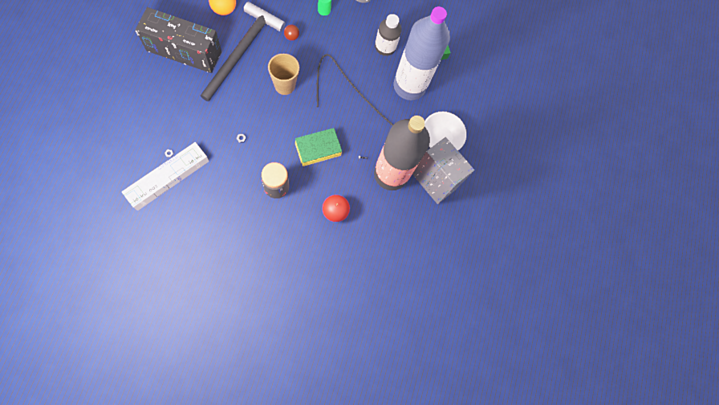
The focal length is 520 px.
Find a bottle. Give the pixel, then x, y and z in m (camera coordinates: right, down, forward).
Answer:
(401, 153), at (0.086, -0.101, 1.073)

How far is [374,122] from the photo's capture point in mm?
1346

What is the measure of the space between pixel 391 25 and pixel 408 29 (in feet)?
0.503

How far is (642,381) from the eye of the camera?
1.241 meters

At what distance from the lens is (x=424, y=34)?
1127 mm

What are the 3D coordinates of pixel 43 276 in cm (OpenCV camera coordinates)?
(-70.1, 16.5, 116.5)

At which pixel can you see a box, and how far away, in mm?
(179, 39), 1246 mm

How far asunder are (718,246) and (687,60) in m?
0.536

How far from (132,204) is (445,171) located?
28.01 inches

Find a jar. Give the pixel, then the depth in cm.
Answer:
(275,180), 117.4 cm

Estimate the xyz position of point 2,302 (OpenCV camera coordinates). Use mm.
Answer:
(-778, 217, 1142)

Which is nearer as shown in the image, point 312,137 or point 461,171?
point 461,171

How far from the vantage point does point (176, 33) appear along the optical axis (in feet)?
4.099

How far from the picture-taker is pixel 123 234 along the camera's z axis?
120.7cm

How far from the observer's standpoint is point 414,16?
1.442m

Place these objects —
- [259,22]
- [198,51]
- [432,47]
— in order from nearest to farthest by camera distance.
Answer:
[432,47] → [198,51] → [259,22]

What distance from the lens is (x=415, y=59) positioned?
1.193m

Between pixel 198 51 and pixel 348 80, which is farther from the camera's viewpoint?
pixel 348 80

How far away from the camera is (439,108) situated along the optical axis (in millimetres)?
1375

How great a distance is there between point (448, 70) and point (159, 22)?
736 mm
